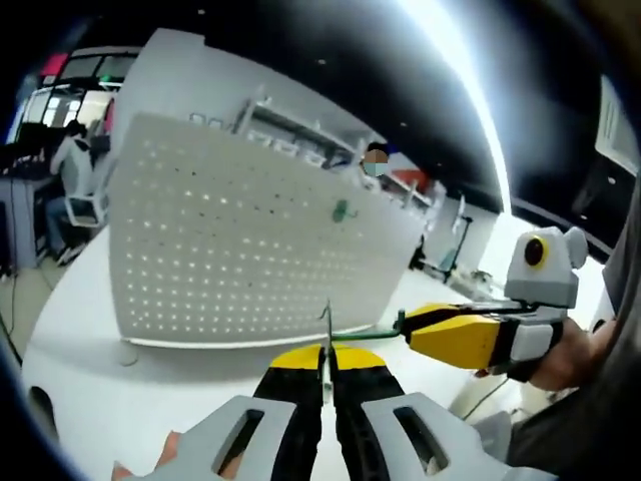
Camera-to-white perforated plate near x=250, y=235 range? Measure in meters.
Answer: 0.31 metres
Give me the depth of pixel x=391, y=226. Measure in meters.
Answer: 0.50 metres
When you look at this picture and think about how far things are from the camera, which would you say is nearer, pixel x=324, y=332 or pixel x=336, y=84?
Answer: pixel x=324, y=332
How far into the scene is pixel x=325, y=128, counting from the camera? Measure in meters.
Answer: 2.85 metres
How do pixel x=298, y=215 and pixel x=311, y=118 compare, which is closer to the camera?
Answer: pixel x=298, y=215
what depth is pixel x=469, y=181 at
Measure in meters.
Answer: 3.65 metres
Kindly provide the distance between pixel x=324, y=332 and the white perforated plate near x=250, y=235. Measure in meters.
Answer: 0.33 metres
